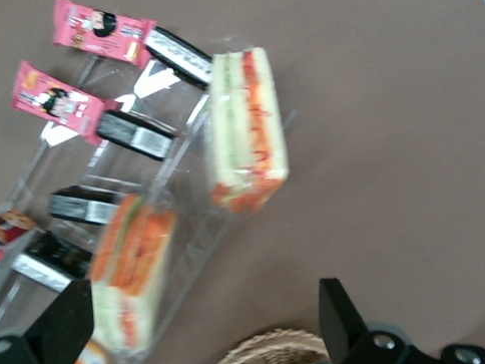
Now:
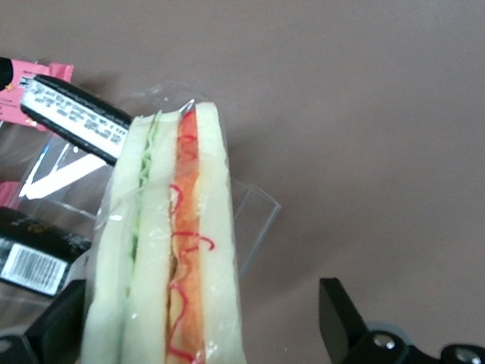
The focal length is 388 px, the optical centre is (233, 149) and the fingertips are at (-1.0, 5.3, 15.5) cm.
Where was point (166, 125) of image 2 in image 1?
[235, 59]
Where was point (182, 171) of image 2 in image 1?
[249, 82]
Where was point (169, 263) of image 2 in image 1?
[249, 120]
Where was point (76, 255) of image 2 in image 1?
[173, 135]
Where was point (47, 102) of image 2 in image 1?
[161, 44]
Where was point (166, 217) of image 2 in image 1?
[244, 102]
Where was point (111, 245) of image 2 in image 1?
[220, 112]
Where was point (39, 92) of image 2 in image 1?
[156, 37]
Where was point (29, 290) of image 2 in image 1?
[146, 154]
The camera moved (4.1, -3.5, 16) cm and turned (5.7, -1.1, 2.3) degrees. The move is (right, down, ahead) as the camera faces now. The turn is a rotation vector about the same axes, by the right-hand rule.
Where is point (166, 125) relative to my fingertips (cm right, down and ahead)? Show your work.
Match in image 1: (235, 59)
Lens distortion: small
Corrected for the turn = (235, 59) rotated by (-5.7, 1.1, -2.3) degrees = (240, 99)
Parallax in x = 240 − 166 = 74 px
Pixels from centre = 240 − 233 = 7 px
Depth = (focal length × move right − pixels from centre × move ahead) / parallax = (388 × 4.1 − 7 × 16) / 74 = (1590.8 − 112) / 74 = 1478.8 / 74 = 20.0 cm
Right of the camera = (x − centre x) × depth / focal length = (166 − 233) × 20.0 / 388 = -3.5 cm
Down from the camera = (y − centre y) × depth / focal length = (125 − 149) × 20.0 / 388 = -1.2 cm
Offset = (right, down, depth) − fingertips = (-3.5, -1.2, 20.0) − (-1.0, 5.3, 15.5) = (-2.5, -6.5, 4.5) cm
Between the fingers? no
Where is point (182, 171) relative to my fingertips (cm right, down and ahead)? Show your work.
Match in image 1: (249, 82)
Lens distortion: small
Corrected for the turn = (249, 82) rotated by (-5.7, 1.1, -2.3) degrees = (254, 120)
Parallax in x = 254 − 182 = 72 px
Pixels from centre = 254 − 233 = 21 px
Depth = (focal length × move right − pixels from centre × move ahead) / parallax = (388 × 4.1 − 21 × 16) / 72 = (1590.8 − 336) / 72 = 1254.8 / 72 = 17.4 cm
Right of the camera = (x − centre x) × depth / focal length = (182 − 233) × 17.4 / 388 = -2.3 cm
Down from the camera = (y − centre y) × depth / focal length = (171 − 149) × 17.4 / 388 = 1.0 cm
Offset = (right, down, depth) − fingertips = (-2.3, 1.0, 17.4) − (-1.0, 5.3, 15.5) = (-1.3, -4.3, 1.9) cm
Between the fingers? no
